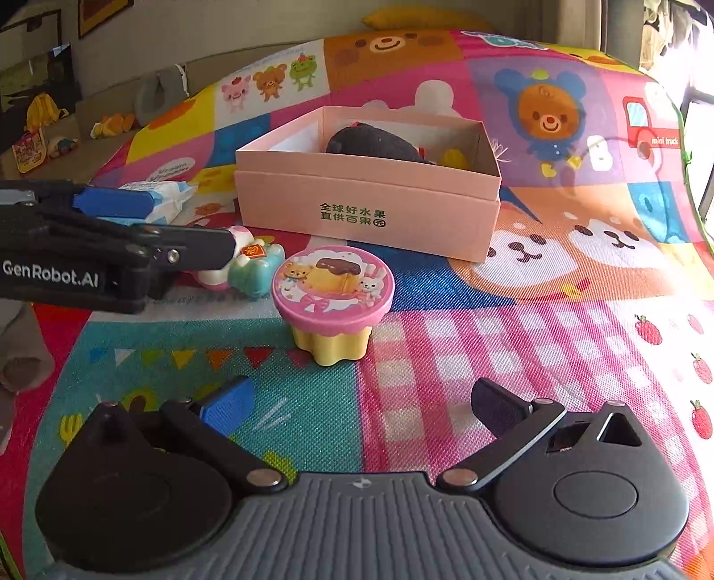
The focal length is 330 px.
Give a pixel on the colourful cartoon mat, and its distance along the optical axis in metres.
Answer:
(534, 312), 0.194 metres

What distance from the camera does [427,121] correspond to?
1.109 feet

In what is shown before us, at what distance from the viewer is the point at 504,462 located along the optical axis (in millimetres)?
60

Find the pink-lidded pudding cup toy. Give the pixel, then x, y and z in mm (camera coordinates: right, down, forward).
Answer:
[333, 294], at (-12, -3, 140)

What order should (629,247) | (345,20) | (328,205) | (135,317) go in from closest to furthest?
(135,317) < (328,205) < (629,247) < (345,20)

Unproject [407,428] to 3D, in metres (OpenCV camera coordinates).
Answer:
(0.020, 0.057, 0.139)

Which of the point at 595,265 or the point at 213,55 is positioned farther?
the point at 213,55

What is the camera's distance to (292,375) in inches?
6.30

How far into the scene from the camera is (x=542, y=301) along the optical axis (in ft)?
0.663

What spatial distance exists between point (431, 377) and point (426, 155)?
289 mm

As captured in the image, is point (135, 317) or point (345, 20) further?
point (345, 20)

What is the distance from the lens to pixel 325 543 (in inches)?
1.55

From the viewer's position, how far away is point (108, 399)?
0.450 ft

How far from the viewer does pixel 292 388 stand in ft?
0.506

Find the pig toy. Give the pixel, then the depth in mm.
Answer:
(250, 263), 182 mm

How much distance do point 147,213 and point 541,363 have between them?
0.251 metres

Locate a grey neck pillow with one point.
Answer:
(158, 92)

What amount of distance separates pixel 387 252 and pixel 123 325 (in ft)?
0.631

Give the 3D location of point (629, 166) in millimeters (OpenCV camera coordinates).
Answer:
(364, -183, 314)

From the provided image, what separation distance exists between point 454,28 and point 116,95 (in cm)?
158.0

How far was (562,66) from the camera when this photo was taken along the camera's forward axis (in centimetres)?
30.0
